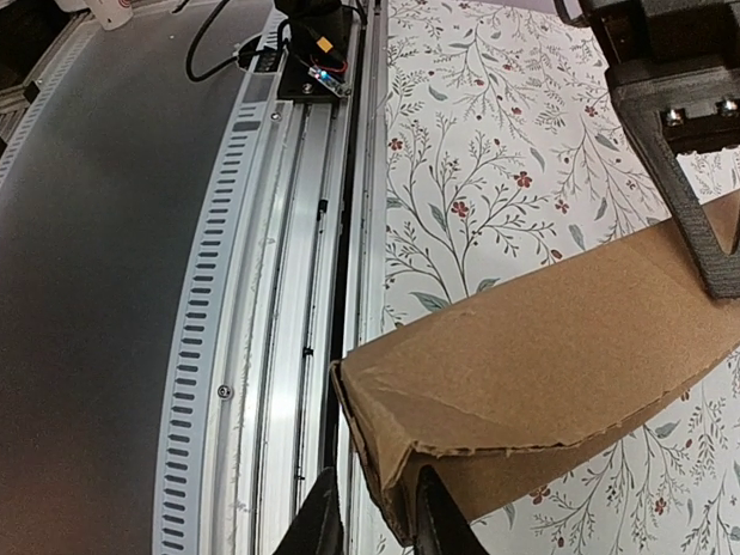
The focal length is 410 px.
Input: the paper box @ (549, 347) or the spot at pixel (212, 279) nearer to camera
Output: paper box @ (549, 347)
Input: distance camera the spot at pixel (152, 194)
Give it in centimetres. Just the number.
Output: 36.1
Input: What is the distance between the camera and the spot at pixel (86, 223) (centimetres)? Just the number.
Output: 35.0
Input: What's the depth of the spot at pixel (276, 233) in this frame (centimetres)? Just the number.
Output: 34.2
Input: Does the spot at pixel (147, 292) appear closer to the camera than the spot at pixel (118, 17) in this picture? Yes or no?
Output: Yes.
